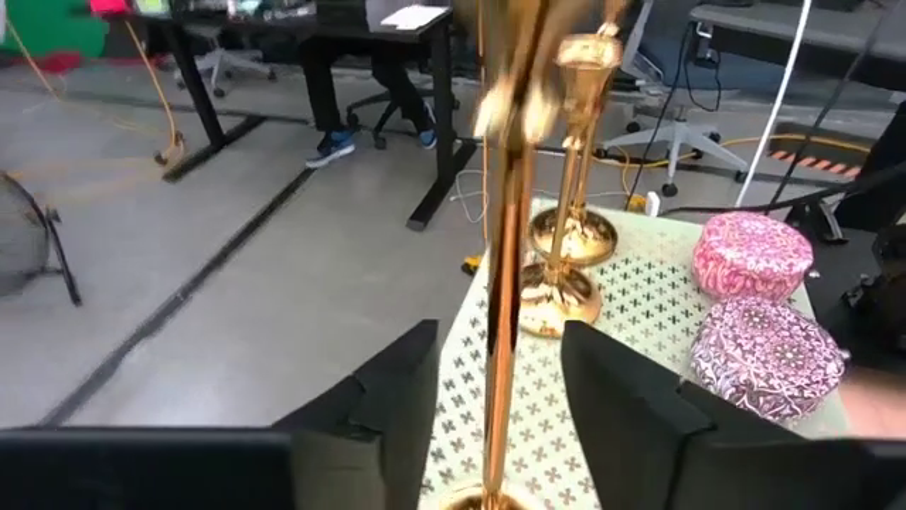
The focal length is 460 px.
<question>Advance the TCP 39 cm along its approach direction: would it remain short of the pink patterned bowl near (753, 252)? Reply YES or NO.</question>
<answer>NO</answer>
<question>Is the pink patterned bowl near (753, 252) on the left or right of the gripper as seen in the photo?</question>
<answer>right</answer>
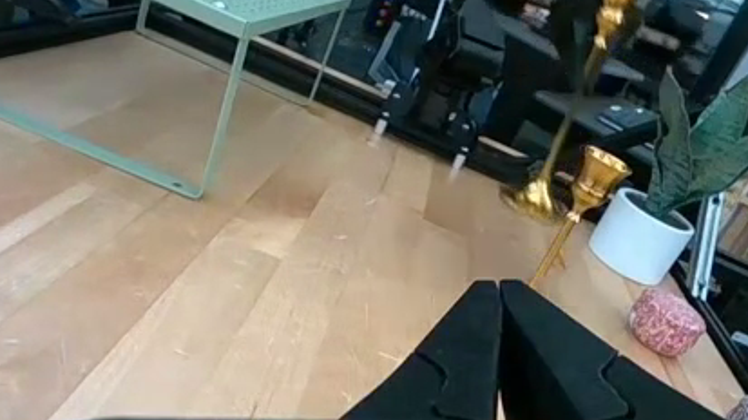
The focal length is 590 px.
<question>Advance the TCP 50 cm along its approach direction: would it remain short of the gold candle stick holder near (605, 171)? Reply YES or NO.</question>
<answer>NO</answer>
<question>Is the gold candle stick holder near (605, 171) on the left or right of the gripper as seen in the photo?</question>
<answer>right</answer>
